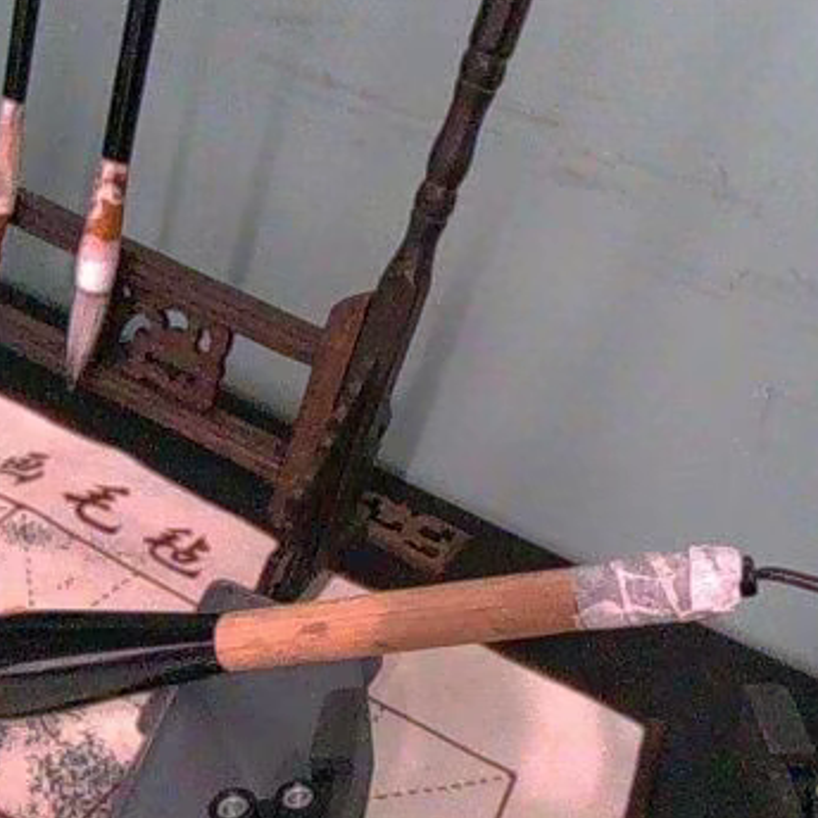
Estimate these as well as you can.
**In terms of distance to the camera, which is greater: the handle at (697, 583) or the brush at (105, 210)?
a. the brush
b. the handle**
a

**How wide is the handle at (697, 583) where the fingers would close on it?**
1.2 cm

**Please, the length of the handle at (697, 583)?
a. 11.5 cm
b. 7.7 cm**
a

